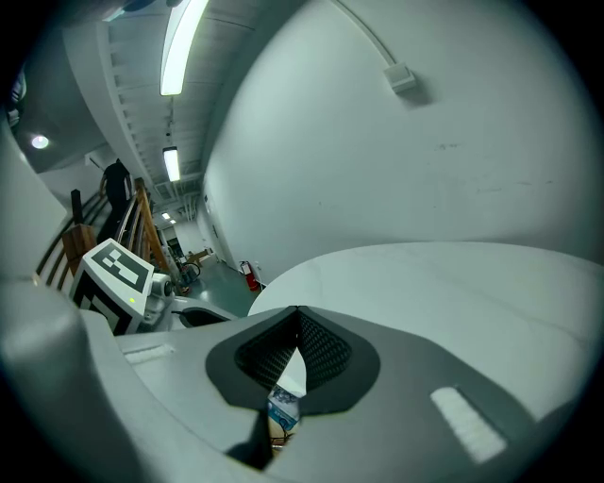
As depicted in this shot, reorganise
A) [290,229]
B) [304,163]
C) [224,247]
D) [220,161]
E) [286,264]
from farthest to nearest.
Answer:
[224,247]
[220,161]
[286,264]
[290,229]
[304,163]

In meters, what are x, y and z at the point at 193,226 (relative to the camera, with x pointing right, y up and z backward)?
(-3.588, 0.424, -4.125)

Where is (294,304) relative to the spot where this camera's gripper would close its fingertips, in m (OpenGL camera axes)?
(-0.009, -0.114, -0.243)

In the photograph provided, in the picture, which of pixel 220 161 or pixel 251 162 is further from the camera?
pixel 220 161

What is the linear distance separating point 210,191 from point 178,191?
5.370 feet

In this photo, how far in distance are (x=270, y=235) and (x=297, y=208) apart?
1.528 feet

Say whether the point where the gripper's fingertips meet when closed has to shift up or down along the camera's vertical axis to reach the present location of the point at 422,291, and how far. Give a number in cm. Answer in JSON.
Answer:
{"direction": "down", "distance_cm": 5.9}

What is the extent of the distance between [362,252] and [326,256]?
15.3 cm

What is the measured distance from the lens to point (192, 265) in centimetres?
312.1

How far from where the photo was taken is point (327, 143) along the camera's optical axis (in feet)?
1.834

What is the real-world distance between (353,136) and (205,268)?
15.605 ft

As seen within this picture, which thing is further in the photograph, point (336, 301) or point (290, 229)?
point (290, 229)

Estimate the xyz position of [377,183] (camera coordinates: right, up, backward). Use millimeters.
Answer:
(290, 212, -482)

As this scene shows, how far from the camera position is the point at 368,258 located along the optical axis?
46.6cm

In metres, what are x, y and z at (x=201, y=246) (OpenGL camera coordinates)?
(-3.414, -0.246, -4.320)

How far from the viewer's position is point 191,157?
2.116m

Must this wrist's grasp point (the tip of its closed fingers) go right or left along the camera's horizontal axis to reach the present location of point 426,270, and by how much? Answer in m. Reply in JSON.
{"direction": "right", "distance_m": 0.328}

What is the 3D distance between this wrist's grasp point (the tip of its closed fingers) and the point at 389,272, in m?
0.351

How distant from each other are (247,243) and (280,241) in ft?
2.566

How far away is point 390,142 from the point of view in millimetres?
392

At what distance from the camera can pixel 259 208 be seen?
1.197 meters

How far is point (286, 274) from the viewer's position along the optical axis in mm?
540

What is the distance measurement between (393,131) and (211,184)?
2.597 m

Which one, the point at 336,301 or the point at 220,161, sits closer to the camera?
the point at 336,301

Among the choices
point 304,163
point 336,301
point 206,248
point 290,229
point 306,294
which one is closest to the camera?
point 336,301

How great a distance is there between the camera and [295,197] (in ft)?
2.718

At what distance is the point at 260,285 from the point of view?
199.9 cm
